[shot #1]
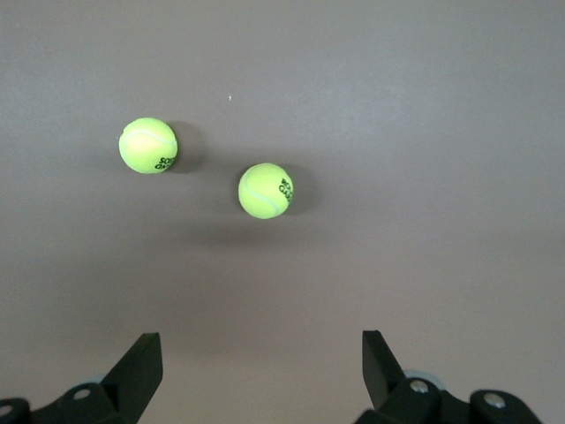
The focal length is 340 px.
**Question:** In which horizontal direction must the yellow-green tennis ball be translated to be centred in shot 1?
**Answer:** Right

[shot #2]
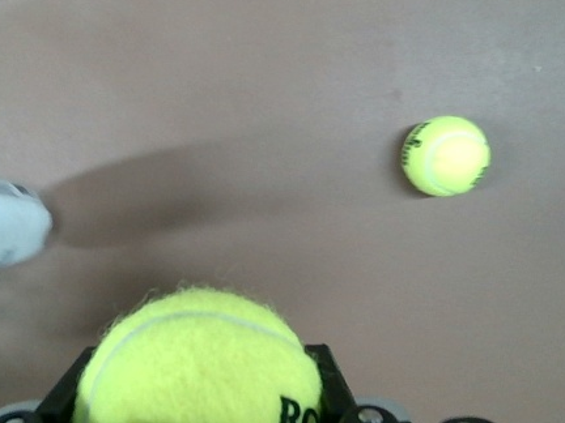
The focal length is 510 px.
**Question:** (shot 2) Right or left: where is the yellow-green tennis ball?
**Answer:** Right

